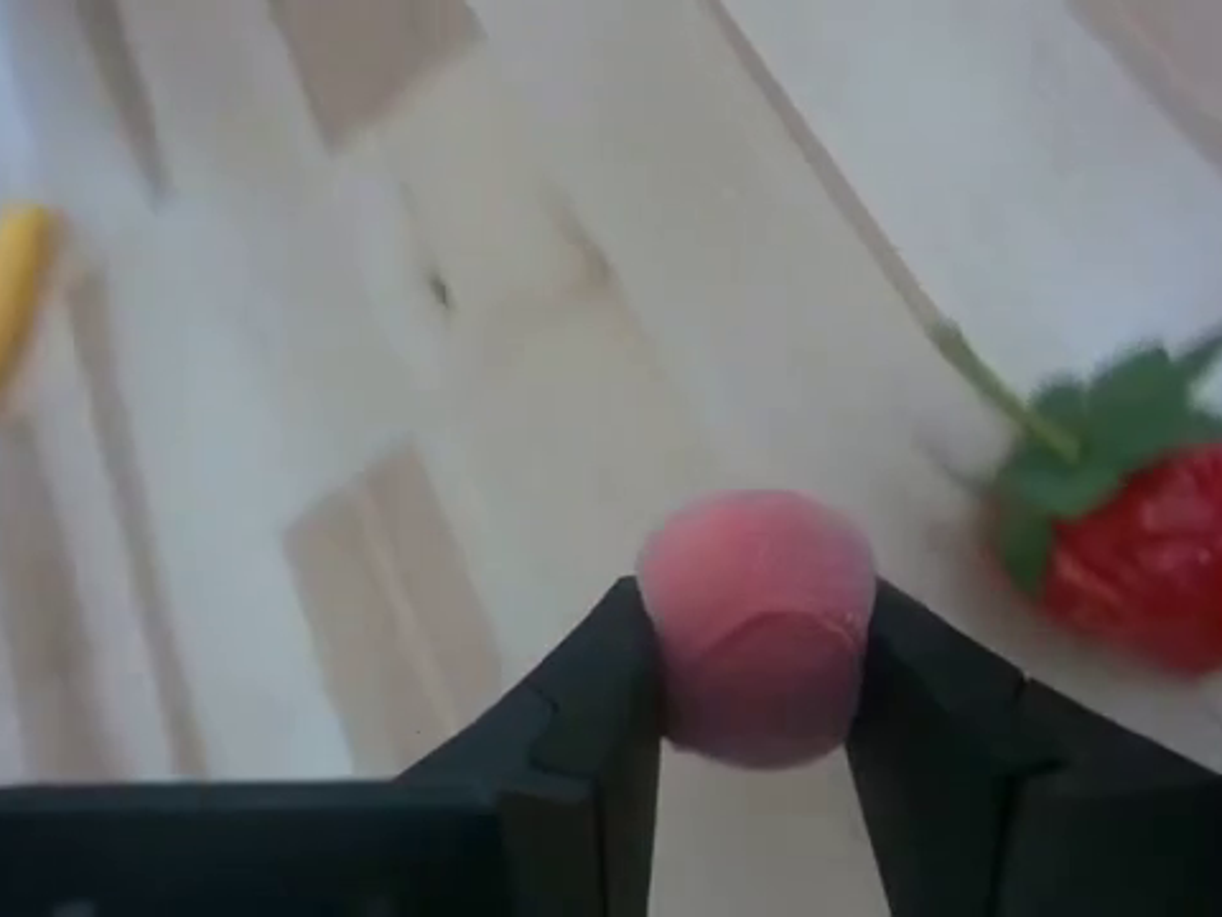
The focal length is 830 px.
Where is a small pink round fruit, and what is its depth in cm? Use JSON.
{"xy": [759, 625], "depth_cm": 8.6}
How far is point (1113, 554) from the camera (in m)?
0.090
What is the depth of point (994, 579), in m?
0.122
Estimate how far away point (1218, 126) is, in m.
0.121
